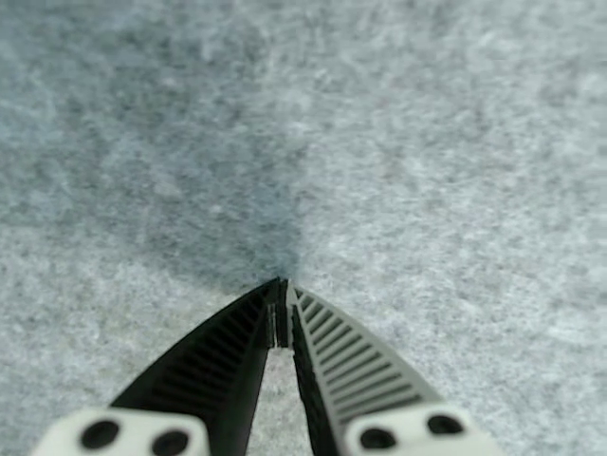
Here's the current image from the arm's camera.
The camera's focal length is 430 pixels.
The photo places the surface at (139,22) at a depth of 92 millimetres.
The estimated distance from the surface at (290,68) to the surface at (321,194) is 31 millimetres.
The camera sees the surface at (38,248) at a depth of 117 millimetres.
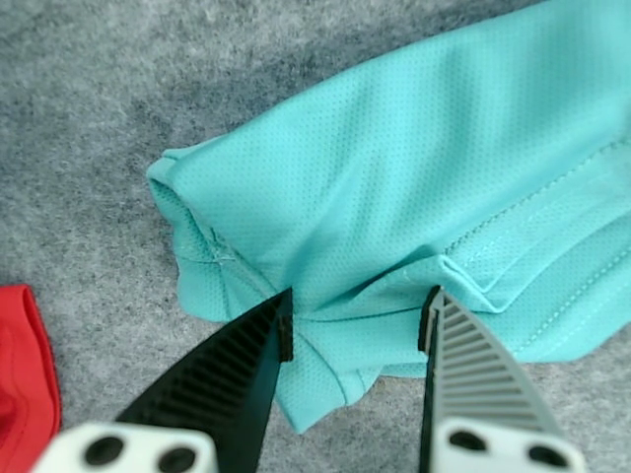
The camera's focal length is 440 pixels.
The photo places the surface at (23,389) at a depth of 169 millimetres.
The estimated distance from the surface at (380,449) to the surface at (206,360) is 116 millimetres.
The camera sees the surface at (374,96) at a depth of 118 millimetres.
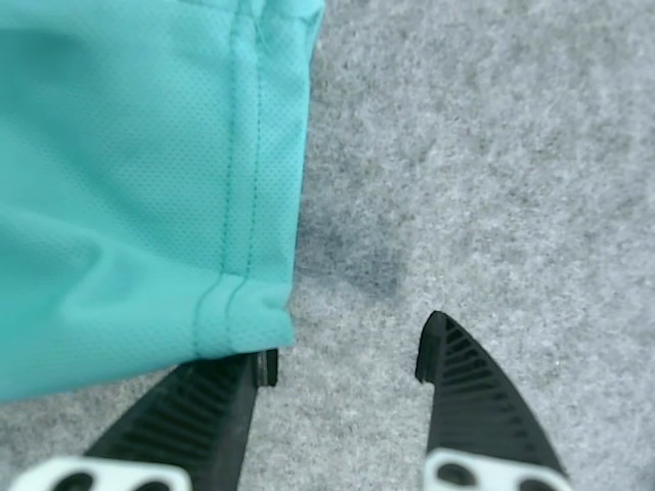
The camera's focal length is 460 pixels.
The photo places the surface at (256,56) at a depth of 113 millimetres.
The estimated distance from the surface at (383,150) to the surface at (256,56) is 43 millimetres.
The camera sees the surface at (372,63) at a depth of 129 millimetres.
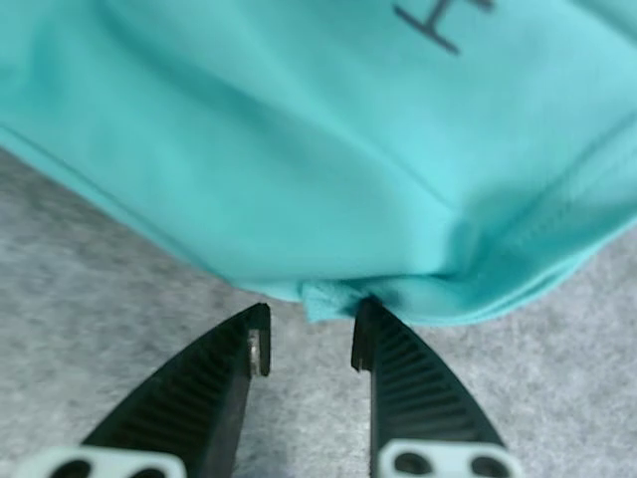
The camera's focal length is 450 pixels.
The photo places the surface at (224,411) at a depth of 90 millimetres.
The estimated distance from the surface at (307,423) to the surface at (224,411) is 65 millimetres.
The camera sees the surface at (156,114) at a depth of 114 millimetres.
